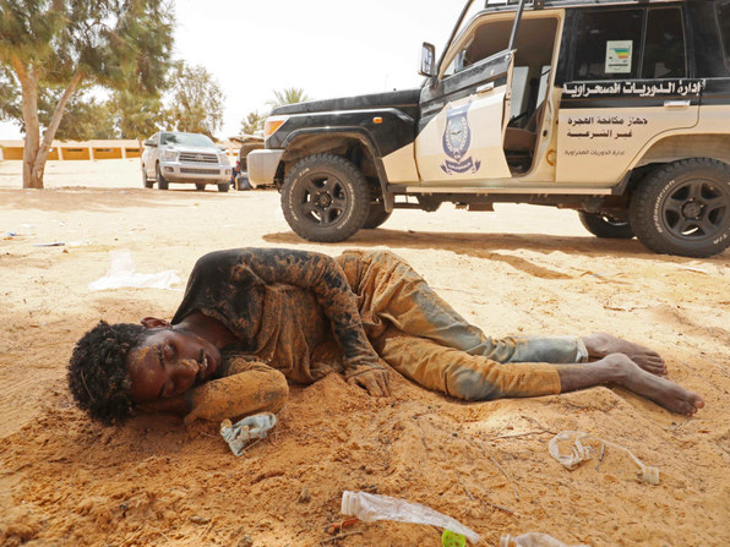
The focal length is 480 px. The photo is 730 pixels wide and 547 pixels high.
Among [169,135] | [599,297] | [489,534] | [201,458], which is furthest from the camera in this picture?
[169,135]

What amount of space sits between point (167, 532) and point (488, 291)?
3.09 m

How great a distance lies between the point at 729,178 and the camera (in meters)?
4.79

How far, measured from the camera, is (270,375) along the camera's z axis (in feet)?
6.23

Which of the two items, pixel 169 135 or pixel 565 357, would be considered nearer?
pixel 565 357

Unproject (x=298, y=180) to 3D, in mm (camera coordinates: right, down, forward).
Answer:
(-827, -1152, 5876)

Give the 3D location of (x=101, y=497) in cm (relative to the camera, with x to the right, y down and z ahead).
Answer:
(-82, 70, 148)

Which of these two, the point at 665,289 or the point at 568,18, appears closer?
the point at 665,289

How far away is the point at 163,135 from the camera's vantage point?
15105 millimetres

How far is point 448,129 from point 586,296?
7.97 feet

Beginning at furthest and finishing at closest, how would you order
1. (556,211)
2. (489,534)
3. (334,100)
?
(556,211), (334,100), (489,534)

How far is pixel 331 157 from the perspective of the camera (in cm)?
581

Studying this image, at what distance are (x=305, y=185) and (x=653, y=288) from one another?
3868mm

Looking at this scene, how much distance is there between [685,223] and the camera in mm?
5078

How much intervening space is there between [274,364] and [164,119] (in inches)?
1600

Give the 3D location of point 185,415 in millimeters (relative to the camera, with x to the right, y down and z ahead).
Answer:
(-720, 569, 1900)

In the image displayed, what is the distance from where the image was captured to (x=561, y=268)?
15.4 feet

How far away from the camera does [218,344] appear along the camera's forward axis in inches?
81.5

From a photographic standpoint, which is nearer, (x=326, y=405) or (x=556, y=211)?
(x=326, y=405)

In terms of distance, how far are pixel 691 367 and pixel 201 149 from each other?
48.3 ft

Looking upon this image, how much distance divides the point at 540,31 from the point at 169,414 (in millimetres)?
5560

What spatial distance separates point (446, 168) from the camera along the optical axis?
5433mm

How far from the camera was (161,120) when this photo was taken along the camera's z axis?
3725 cm
